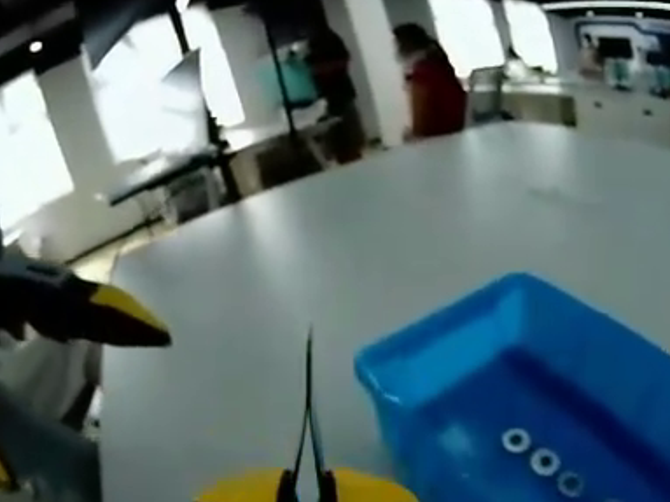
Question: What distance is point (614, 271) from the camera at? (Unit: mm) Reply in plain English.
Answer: Looking through the camera, point (614, 271) is about 269 mm away.

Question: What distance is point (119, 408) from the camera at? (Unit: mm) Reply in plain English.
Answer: Looking through the camera, point (119, 408) is about 241 mm away.

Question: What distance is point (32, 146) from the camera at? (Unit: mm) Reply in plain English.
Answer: Looking through the camera, point (32, 146) is about 3095 mm away.

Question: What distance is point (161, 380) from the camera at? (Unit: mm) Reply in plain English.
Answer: Looking through the camera, point (161, 380) is about 267 mm away.

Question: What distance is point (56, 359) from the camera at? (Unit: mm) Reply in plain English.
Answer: Looking through the camera, point (56, 359) is about 729 mm away.

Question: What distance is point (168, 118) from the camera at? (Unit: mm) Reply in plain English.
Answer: Looking through the camera, point (168, 118) is about 908 mm away.

